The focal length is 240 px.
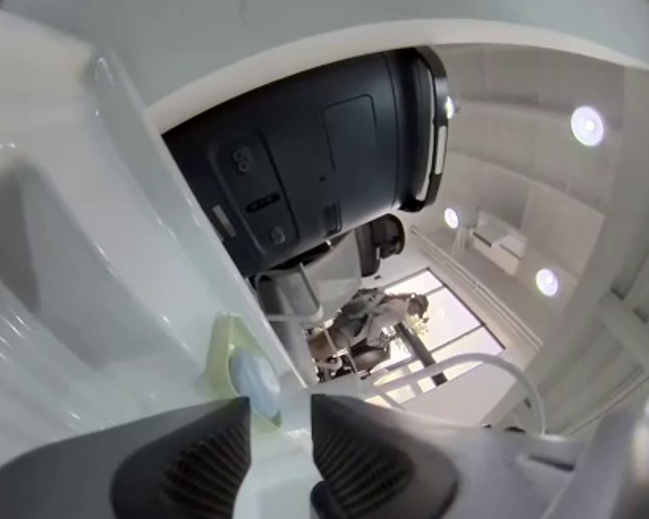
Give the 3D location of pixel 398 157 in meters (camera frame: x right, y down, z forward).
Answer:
(0.195, -0.264, 0.611)

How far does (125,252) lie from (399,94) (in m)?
0.610

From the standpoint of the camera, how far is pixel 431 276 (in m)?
6.492

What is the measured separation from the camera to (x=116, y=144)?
0.118 metres

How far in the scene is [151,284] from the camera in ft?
0.424

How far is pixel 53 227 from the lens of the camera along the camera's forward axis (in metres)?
0.073

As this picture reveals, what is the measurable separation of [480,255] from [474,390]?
3308mm

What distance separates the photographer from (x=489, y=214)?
5.262m

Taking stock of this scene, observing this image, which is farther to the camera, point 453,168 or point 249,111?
point 453,168

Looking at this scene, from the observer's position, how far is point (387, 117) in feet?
1.719

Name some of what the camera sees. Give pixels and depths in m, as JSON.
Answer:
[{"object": "soap dish", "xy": [247, 375], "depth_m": 0.183}]

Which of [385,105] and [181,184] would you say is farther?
[385,105]

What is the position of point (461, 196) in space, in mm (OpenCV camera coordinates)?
(3442, -1582, 5795)

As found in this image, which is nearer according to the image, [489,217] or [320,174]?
[320,174]

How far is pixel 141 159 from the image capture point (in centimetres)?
13.7

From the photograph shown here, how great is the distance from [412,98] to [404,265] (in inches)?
259.90

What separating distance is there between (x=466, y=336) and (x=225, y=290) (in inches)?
244.41

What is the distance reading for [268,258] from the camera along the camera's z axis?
0.673 metres
